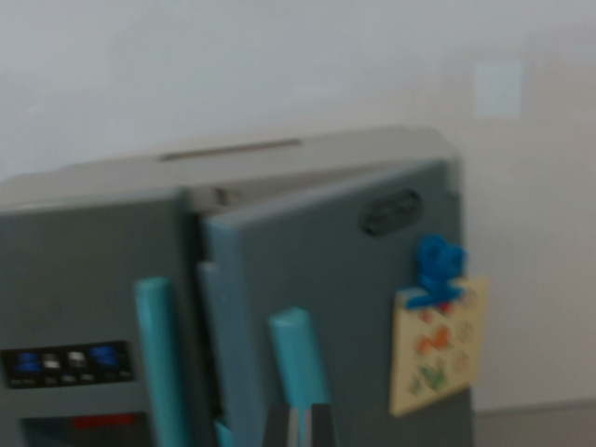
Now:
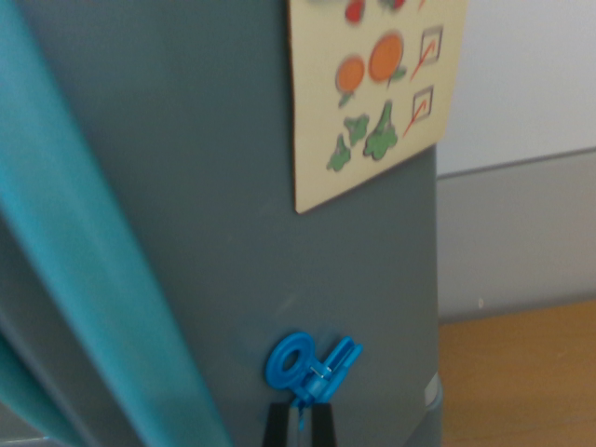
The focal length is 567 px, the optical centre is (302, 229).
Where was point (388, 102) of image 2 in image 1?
[443, 361]
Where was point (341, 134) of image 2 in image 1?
[417, 375]
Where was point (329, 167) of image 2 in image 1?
[410, 392]
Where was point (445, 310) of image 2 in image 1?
out of view
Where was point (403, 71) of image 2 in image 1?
[452, 346]
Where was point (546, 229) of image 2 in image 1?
out of view
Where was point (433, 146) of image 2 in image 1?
[468, 386]
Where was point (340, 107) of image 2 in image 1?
[417, 361]
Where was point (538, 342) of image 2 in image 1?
out of view
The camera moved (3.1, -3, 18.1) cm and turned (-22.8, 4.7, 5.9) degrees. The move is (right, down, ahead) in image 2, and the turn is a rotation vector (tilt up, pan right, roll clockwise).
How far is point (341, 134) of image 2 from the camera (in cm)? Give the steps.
In image 1: (417, 375)
Lens distortion: small
Without the rotation = (417, 375) rotated by (22.8, -4.7, -5.9) degrees = (370, 136)
Disparity in x = 370 − 341 = 29 px
Pixels from centre = 370 − 302 = 68 px
Depth = (focal length × move right − pixels from centre × move ahead) ÷ disparity = (567 × 3.1 − 68 × 18.1) ÷ 29 = (1757.7 − 1230.8) ÷ 29 = 526.9 ÷ 29 = 18.2 cm
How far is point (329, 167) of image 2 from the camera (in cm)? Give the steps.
In image 1: (410, 392)
Lens distortion: small
Without the rotation = (410, 392) rotated by (22.8, -4.7, -5.9) degrees = (364, 152)
Disparity in x = 364 − 329 = 35 px
Pixels from centre = 364 − 302 = 62 px
Depth = (focal length × move right − pixels from centre × move ahead) ÷ disparity = (567 × 3.1 − 62 × 18.1) ÷ 35 = (1757.7 − 1122.2) ÷ 35 = 635.5 ÷ 35 = 18.2 cm
